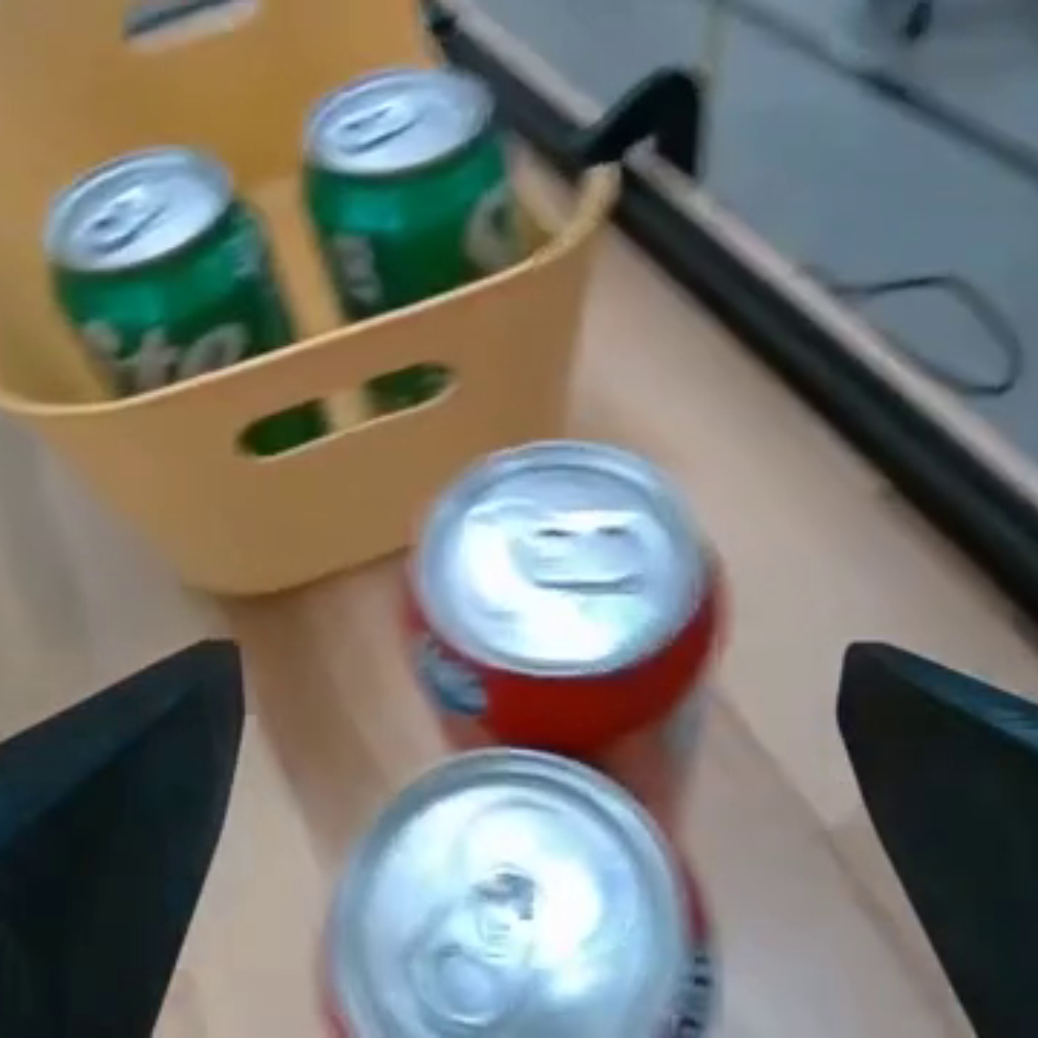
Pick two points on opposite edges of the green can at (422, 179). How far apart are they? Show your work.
Physical size: about 5.4 cm
Opposite edges: (313, 213), (503, 154)
Apparent size = sqrt((503 - 313)^2 + (213 - 154)^2) = 199 px
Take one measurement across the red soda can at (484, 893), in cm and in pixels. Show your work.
Physical size: about 5.1 cm
Opposite edges: (335, 893), (696, 893)
Apparent size = 696 - 335 = 361 px
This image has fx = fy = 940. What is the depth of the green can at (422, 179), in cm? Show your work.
Distance from the camera = focal length * physical size / apparent size = 940 * 5.4 / 199 = 25.5 cm
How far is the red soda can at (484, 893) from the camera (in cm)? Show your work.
Distance from the camera = focal length * physical size / apparent size = 940 * 5.1 / 361 = 13.3 cm
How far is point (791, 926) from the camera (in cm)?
23.8
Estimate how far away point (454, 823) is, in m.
0.14
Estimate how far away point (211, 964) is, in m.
0.25
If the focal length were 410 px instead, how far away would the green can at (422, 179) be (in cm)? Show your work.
Distance from the camera = focal length * physical size / apparent size = 410 * 5.4 / 199 = 11.1 cm
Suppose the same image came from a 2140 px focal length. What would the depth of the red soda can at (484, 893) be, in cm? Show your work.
Distance from the camera = focal length * physical size / apparent size = 2140 * 5.1 / 361 = 30.2 cm
